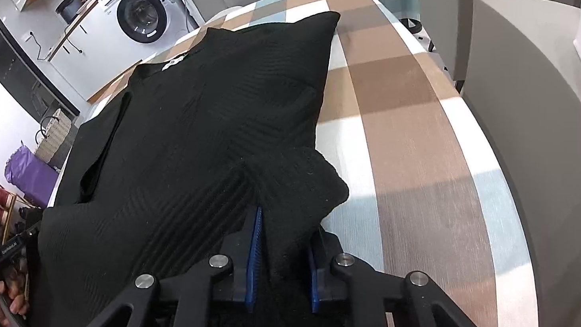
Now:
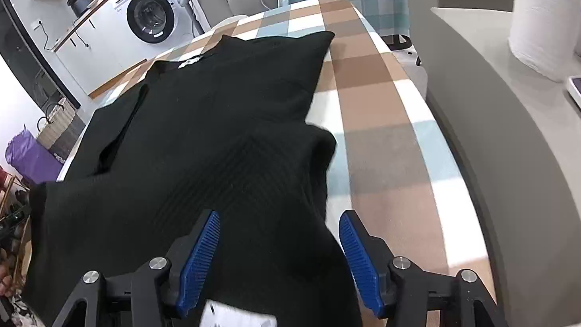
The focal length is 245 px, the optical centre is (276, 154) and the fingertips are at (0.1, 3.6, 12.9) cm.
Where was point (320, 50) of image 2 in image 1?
[323, 37]
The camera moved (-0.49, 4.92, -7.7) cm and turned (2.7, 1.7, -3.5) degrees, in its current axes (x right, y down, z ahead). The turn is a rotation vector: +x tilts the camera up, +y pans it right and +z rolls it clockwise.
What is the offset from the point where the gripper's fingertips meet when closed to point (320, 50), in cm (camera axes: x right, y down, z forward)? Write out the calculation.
Same point in image 1: (323, 37)
Lens distortion: too large to triangulate
Depth by eye ≈ 29.2 cm
Right of the camera ≈ 5.6 cm
Down from the camera ≈ -13.3 cm
Offset = (right, down, depth) − fingertips = (5.6, -13.3, 29.2) − (0.1, 3.6, 12.9) = (5.5, -16.9, 16.3) cm
Between the fingers? no
